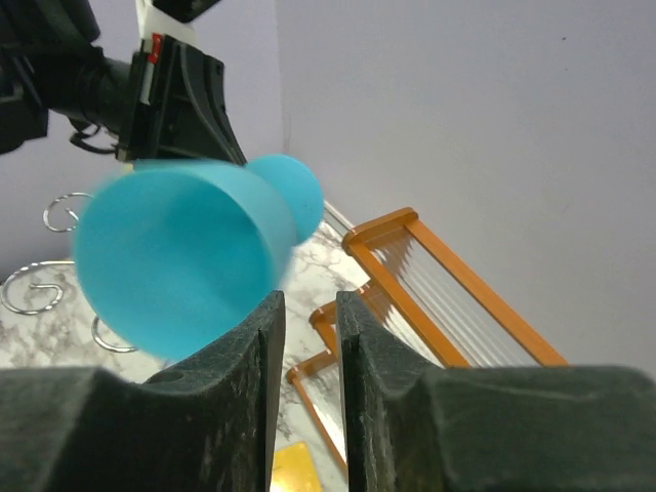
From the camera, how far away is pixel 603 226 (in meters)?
0.468

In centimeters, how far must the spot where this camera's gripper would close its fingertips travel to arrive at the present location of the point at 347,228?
77.2

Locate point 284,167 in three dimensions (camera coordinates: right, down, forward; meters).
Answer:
(-0.035, -0.061, 0.309)

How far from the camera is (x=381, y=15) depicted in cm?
60.6

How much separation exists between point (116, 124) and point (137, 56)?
56 millimetres

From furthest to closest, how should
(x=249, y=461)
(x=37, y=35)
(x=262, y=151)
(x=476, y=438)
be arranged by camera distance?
(x=262, y=151)
(x=37, y=35)
(x=249, y=461)
(x=476, y=438)

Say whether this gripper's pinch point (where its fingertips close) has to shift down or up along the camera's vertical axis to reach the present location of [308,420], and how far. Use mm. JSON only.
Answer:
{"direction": "down", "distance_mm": 248}

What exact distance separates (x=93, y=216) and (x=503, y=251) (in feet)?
1.863

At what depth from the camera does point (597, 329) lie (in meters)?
0.530

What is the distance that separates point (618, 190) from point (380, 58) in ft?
1.296

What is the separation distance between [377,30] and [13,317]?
0.794 m

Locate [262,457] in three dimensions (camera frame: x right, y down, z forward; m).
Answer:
(-0.016, 0.049, 0.093)

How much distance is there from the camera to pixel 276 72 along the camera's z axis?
2.923ft

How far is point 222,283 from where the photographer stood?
199mm

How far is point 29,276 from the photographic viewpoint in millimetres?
775

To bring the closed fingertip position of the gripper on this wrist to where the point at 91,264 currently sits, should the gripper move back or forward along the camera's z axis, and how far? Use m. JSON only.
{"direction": "forward", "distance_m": 0.021}

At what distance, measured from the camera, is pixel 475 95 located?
53.5cm

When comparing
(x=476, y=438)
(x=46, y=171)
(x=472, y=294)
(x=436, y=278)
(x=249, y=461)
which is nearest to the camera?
(x=476, y=438)

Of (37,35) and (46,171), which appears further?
(46,171)

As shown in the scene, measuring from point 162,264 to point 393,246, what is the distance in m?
0.357

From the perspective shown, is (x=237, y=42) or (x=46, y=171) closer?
(x=46, y=171)

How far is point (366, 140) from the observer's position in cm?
76.2

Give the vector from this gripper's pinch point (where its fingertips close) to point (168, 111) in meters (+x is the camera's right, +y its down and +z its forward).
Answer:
(-0.113, -0.120, 0.149)

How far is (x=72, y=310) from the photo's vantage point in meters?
0.728

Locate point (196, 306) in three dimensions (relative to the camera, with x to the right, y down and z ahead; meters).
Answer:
(-0.064, 0.028, 0.191)

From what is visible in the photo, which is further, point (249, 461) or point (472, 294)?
point (472, 294)

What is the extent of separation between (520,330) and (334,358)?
0.340 meters
